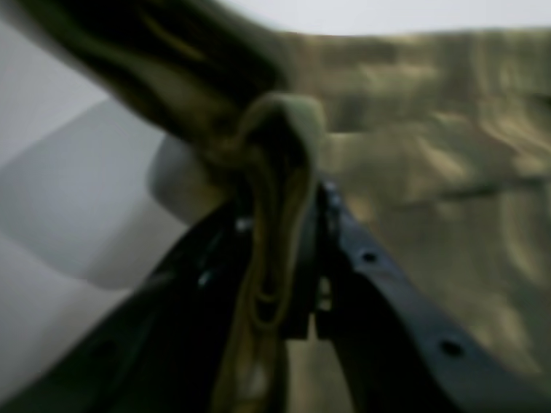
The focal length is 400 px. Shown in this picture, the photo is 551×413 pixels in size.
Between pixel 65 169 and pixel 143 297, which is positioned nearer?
pixel 143 297

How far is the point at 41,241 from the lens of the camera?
179 millimetres

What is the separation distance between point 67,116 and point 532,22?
0.26 meters

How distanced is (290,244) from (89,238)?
0.12 meters

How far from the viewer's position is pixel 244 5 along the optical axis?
214 mm

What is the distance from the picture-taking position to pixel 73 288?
177mm

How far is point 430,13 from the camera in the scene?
0.747 ft

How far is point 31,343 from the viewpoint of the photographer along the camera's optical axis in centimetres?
16.9

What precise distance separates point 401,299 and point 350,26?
186 mm

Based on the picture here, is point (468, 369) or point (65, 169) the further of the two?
point (65, 169)

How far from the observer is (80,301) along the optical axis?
0.18 m

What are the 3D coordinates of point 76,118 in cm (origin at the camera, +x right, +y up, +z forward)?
(-9.5, 4.2, 19.2)

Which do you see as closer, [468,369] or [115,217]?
[468,369]

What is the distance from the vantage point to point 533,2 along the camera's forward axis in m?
0.24

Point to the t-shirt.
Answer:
(499, 209)

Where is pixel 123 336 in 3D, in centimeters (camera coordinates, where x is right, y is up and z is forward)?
(-2.5, -2.1, 6.4)

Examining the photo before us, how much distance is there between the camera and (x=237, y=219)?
100 mm
